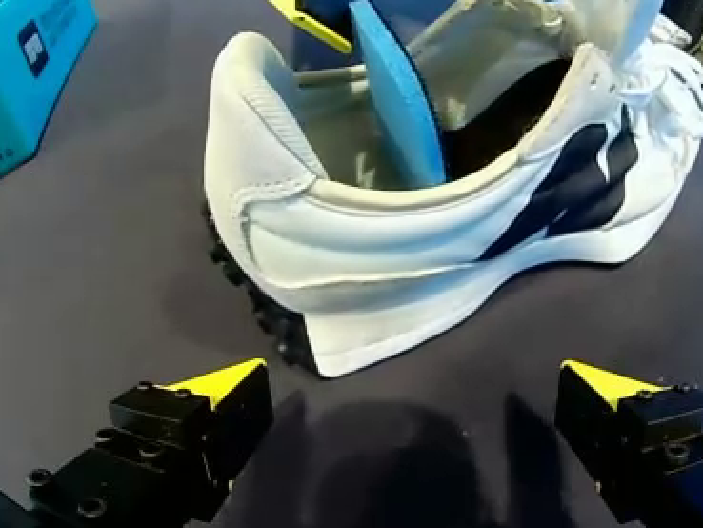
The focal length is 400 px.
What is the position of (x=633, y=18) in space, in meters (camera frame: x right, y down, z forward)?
(0.085, -0.075, 0.084)

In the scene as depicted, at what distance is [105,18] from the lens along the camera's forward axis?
47.5cm

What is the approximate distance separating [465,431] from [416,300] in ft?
0.193

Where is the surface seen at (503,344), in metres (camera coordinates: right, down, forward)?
(0.066, 0.037, 0.166)

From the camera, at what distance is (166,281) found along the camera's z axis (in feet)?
0.661

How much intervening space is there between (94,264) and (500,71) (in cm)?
24.8

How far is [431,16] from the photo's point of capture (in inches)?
13.57

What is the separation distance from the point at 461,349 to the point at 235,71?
0.139 meters

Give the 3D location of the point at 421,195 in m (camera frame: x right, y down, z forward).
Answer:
(0.019, -0.018, 0.105)

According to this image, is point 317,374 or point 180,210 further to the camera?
point 180,210

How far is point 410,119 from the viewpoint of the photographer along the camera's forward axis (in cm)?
8.8

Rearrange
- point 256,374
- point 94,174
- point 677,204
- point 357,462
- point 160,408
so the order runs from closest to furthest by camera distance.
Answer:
point 160,408, point 256,374, point 357,462, point 677,204, point 94,174

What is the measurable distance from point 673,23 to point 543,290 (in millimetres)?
2445

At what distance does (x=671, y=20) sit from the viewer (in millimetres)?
1428

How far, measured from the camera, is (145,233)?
220 mm

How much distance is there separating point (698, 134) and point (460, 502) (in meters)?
0.213

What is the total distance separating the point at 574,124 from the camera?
0.344ft

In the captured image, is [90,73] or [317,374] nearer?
[317,374]

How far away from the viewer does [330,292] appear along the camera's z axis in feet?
0.419

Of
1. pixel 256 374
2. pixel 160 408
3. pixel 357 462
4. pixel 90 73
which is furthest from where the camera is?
pixel 90 73

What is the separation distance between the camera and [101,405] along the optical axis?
16.6 centimetres

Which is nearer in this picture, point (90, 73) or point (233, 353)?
point (233, 353)
